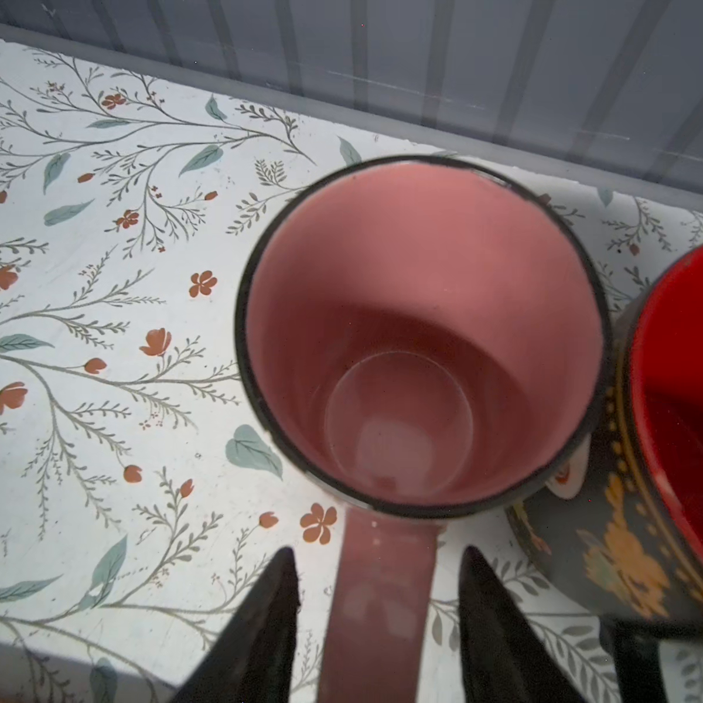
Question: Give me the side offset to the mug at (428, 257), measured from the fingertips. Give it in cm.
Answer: Right: 1.7cm.

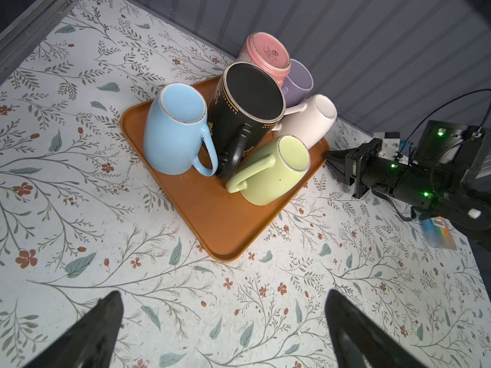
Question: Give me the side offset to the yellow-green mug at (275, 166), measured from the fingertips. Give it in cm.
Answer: Right: 7.5cm.

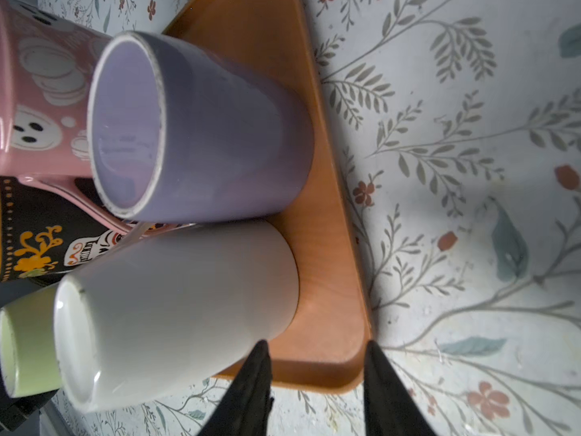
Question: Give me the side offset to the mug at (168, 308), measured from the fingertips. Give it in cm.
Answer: Left: 6.2cm.

